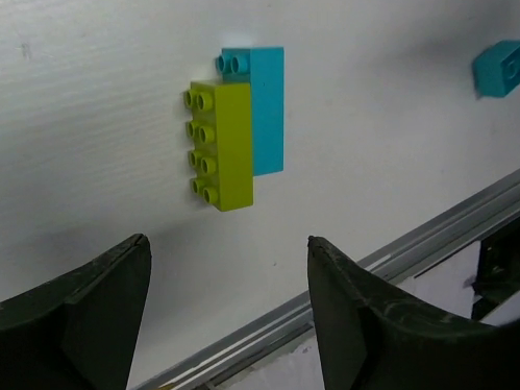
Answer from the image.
<question>If the lime green lego seen at [219, 127] tows the cyan lego seen at [501, 67] behind it, which way is the pair heading in the image, right or left? Answer in JSON.</question>
<answer>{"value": "left"}</answer>
<question>Should I advise someone starting from the lime green lego seen at [219, 127] to search to the right in the image for the cyan lego seen at [501, 67]? Answer in JSON.</question>
<answer>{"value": "yes"}</answer>
<question>Treating the image as a 2D array with row 0 at the bottom, is the cyan lego seen at [501, 67] in a higher-numbered row than the lime green lego seen at [219, 127]? Answer in JSON.</question>
<answer>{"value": "yes"}</answer>
